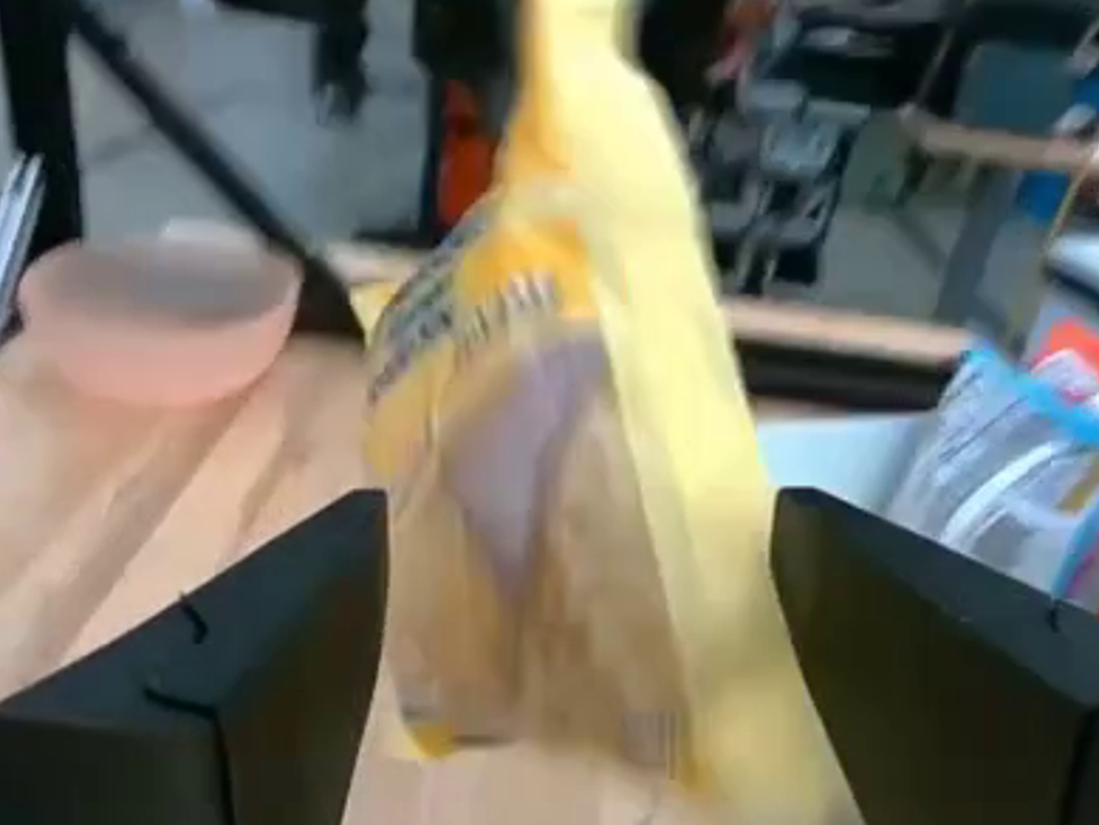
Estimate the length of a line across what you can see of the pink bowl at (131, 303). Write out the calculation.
Actual size ≈ 15.6 cm
Opposite edges: (26, 320), (289, 320)
Size in the image = 289 - 26 = 263 px
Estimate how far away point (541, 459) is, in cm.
12.0
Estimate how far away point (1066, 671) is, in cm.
6.2
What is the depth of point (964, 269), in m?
2.52
